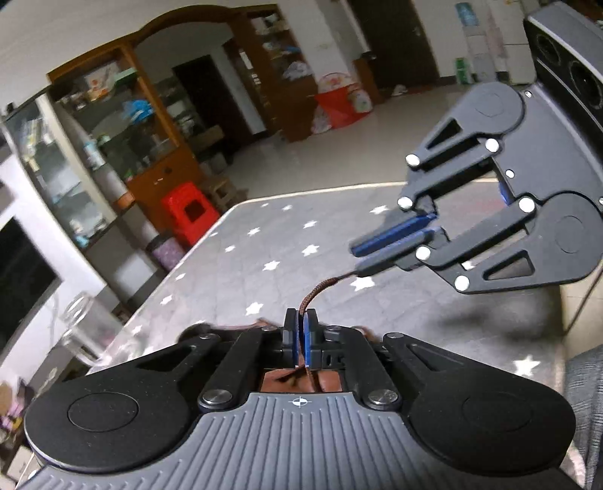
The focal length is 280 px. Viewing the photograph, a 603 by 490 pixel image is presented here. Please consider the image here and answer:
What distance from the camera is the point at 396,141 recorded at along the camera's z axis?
2366 millimetres

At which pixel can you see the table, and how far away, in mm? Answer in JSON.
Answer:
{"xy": [271, 241], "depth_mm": 492}

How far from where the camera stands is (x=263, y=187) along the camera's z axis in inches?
110.04

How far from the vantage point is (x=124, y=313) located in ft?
5.118

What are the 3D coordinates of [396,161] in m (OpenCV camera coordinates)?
(0.761, -0.675, 2.064)

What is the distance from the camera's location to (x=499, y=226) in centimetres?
10.7

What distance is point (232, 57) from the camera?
13.213ft

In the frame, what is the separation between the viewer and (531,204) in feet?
0.319

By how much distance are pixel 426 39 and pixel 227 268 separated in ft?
14.705

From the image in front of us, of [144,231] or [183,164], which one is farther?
[183,164]

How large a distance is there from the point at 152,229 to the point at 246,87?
138.90 inches

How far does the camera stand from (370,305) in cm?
29.3

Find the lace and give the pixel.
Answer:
(315, 294)

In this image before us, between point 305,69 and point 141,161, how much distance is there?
8.874 feet

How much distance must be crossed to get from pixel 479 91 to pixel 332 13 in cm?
438.3

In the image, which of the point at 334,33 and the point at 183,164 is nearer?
the point at 183,164

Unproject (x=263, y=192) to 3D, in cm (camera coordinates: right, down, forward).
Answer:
(-34.9, -53.2, 266.3)

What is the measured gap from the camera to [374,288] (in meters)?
0.309

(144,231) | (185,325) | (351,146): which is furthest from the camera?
(351,146)
